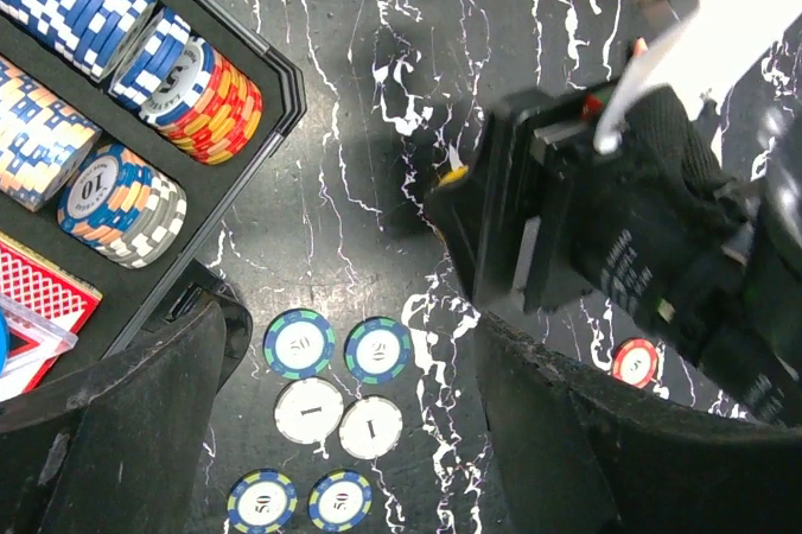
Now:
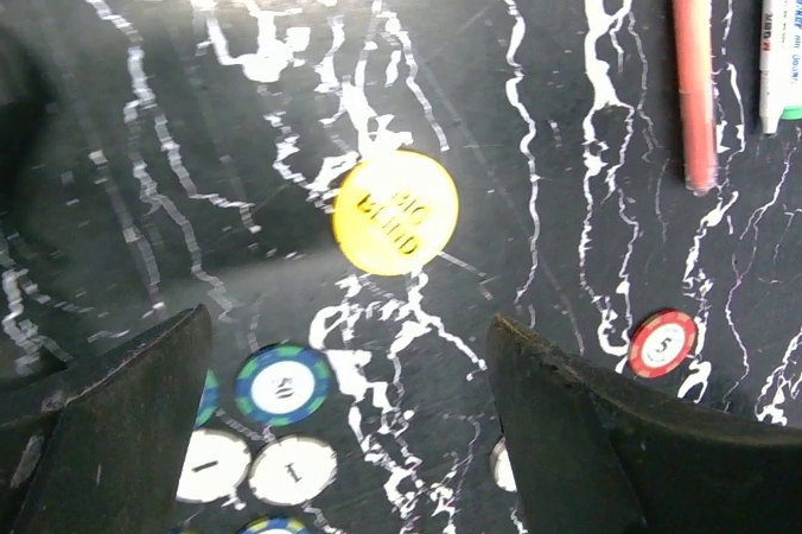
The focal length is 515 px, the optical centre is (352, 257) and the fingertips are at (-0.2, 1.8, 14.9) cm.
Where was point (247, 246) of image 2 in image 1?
[374, 239]
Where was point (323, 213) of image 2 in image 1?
[425, 224]
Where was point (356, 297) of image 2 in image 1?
[435, 289]
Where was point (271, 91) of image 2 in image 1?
[407, 141]
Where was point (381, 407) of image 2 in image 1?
[440, 383]
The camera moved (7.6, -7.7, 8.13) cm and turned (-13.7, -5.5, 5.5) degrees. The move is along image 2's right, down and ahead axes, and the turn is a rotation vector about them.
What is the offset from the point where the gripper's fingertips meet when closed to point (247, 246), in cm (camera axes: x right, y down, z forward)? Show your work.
Match in image 1: (374, 239)
Lens distortion: small
With the camera's turn undone = (374, 239) rotated by (13.7, 5.5, -5.5) degrees = (418, 107)
Shift in x = 418 - 247 = 171 px
Pixels from centre = 418 - 352 = 66 px
Depth = (focal length * move right - pixels from centre * move ahead) / shift = (515 * 7.6 - 66 * 8.13) / 171 = (3914 - 536.58) / 171 = 3377.42 / 171 = 19.8 cm
Right of the camera = (x - centre x) * depth / focal length = (247 - 352) * 19.8 / 515 = -4.0 cm
Down from the camera = (y - centre y) * depth / focal length = (246 - 257) * 19.8 / 515 = -0.4 cm
From the fingertips = (right, down, depth) - fingertips = (-4.0, -0.4, 19.8) - (-0.2, 1.8, 14.9) = (-3.8, -2.2, 4.9) cm
Would the fingertips close on that exact spot? no
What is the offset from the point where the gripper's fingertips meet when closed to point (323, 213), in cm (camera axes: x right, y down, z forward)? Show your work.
Match in image 1: (425, 224)
Lens distortion: small
With the camera's turn undone = (425, 224) rotated by (13.7, 5.5, -5.5) degrees = (471, 84)
Shift in x = 471 - 323 = 148 px
Pixels from centre = 471 - 352 = 119 px
Depth = (focal length * move right - pixels from centre * move ahead) / shift = (515 * 7.6 - 119 * 8.13) / 148 = (3914 - 967.47) / 148 = 2946.53 / 148 = 19.9 cm
Right of the camera = (x - centre x) * depth / focal length = (323 - 352) * 19.9 / 515 = -1.1 cm
Down from the camera = (y - centre y) * depth / focal length = (213 - 257) * 19.9 / 515 = -1.7 cm
From the fingertips = (right, down, depth) - fingertips = (-1.1, -1.7, 19.9) - (-0.2, 1.8, 14.9) = (-0.9, -3.5, 5.0) cm
Would the fingertips close on that exact spot? no
